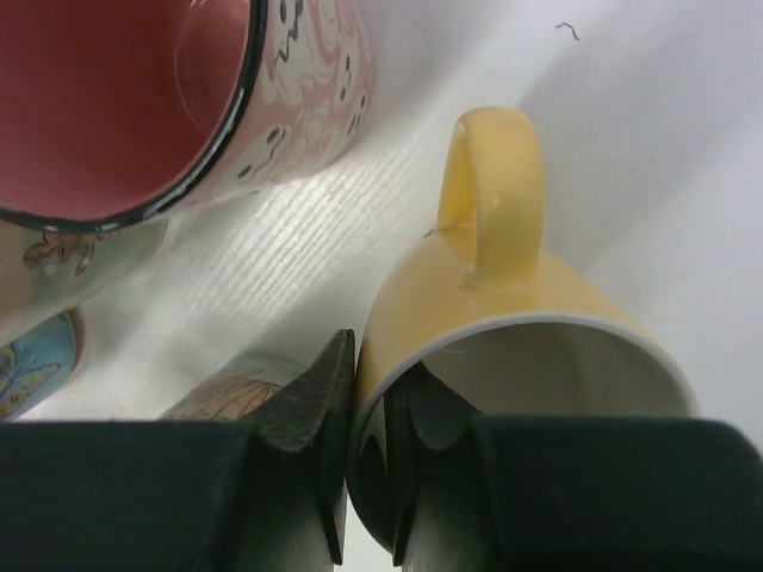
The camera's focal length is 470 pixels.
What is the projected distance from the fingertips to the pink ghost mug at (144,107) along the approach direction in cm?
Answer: 6.7 centimetres forward.
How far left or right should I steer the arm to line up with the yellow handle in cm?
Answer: Best guess: 2.5 centimetres right.
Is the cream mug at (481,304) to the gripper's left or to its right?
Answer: Right, that's it.
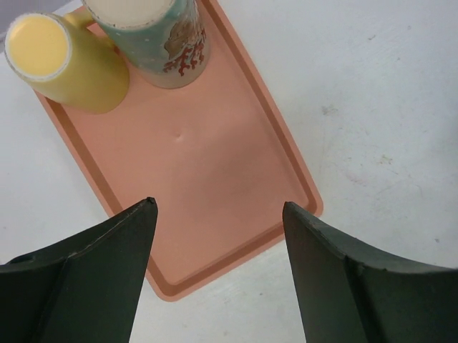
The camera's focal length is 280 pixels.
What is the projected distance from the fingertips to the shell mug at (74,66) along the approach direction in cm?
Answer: 13.6 centimetres forward.
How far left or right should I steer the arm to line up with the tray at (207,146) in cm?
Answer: Best guess: 2.1 centimetres left.
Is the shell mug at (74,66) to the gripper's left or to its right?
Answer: Left, that's it.
